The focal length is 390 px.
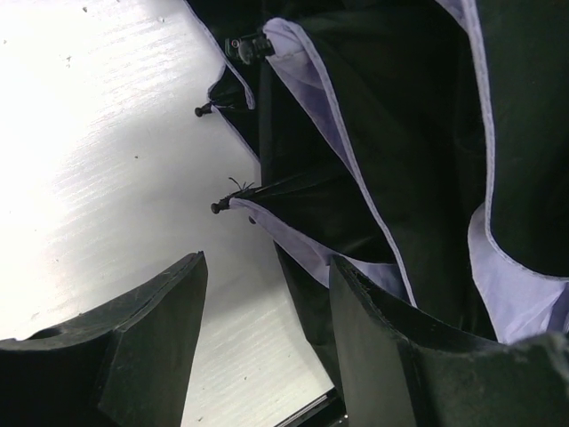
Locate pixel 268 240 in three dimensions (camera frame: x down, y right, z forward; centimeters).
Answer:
(1.2, -0.7, 17.8)

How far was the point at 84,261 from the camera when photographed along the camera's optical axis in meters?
0.153

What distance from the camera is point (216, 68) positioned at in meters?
0.154

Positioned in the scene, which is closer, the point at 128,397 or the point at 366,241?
the point at 128,397

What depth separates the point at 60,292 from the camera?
0.499ft

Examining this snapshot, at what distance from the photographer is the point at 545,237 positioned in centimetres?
11.0

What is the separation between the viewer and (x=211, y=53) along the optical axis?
0.498ft

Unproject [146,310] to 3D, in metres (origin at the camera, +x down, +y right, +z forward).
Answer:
(0.022, -0.032, 0.088)

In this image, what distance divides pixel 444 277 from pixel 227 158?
0.317ft

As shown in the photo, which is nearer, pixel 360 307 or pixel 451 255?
pixel 360 307

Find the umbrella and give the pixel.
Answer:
[396, 134]

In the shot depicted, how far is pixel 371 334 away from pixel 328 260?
2.92 inches

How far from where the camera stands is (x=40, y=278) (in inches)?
5.85

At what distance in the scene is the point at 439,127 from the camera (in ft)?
0.336

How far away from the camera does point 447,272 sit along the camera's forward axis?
13.8cm

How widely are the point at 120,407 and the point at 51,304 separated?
104 millimetres

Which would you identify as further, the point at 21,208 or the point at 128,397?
the point at 21,208
